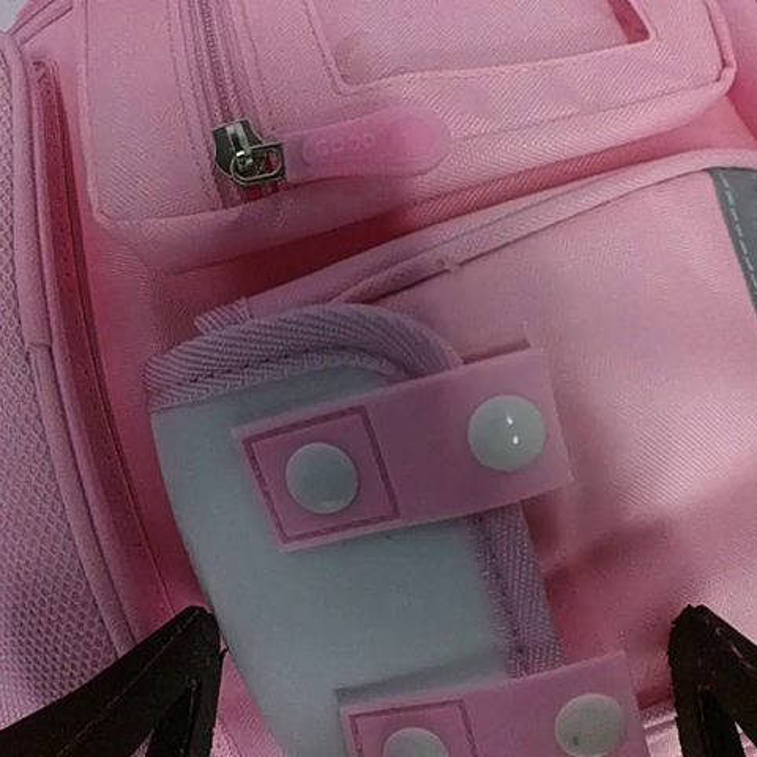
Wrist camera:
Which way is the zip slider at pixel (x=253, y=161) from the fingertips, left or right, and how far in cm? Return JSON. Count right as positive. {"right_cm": -3.8}
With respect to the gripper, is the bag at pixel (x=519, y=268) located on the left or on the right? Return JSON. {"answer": "right"}
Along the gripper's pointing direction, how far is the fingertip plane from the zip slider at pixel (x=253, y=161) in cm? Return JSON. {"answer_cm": 3.8}
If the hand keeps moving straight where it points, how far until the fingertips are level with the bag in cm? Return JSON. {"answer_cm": 3.7}
